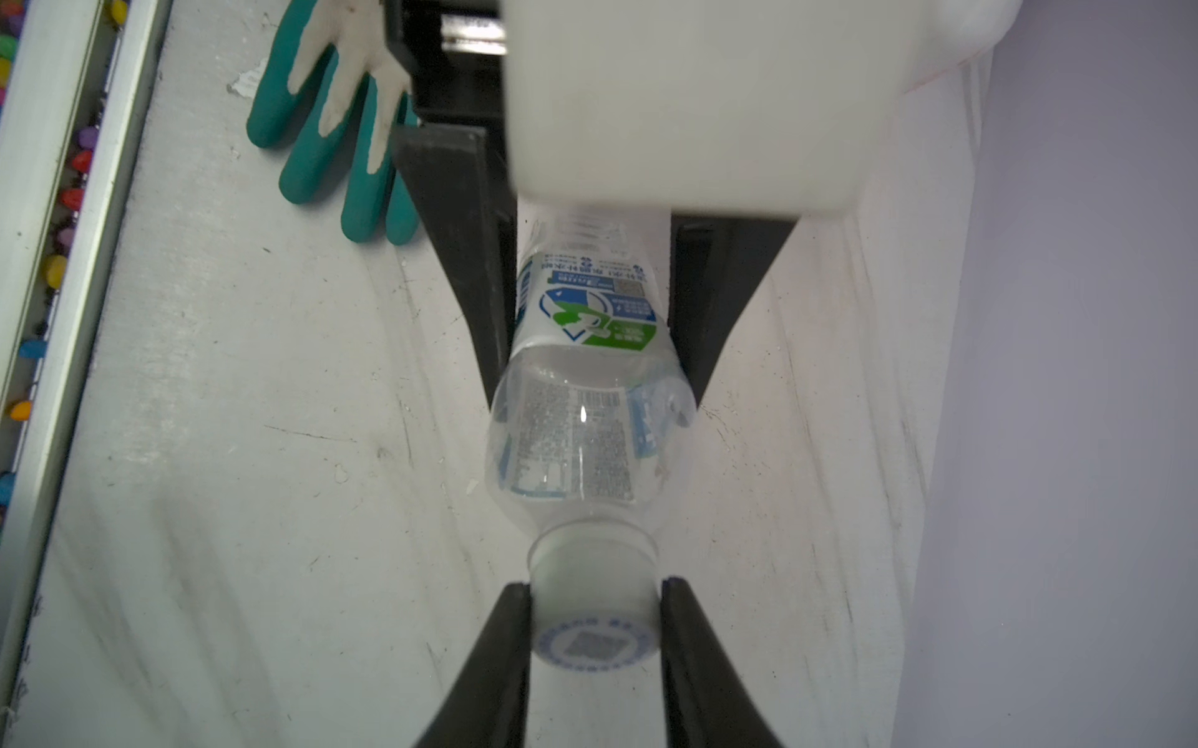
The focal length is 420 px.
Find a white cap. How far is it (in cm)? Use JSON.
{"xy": [593, 562], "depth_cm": 8.8}
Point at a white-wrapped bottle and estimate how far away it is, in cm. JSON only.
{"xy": [593, 409], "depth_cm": 10.7}
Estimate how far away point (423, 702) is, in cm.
26.5
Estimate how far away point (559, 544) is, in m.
0.09
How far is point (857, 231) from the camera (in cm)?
41.5
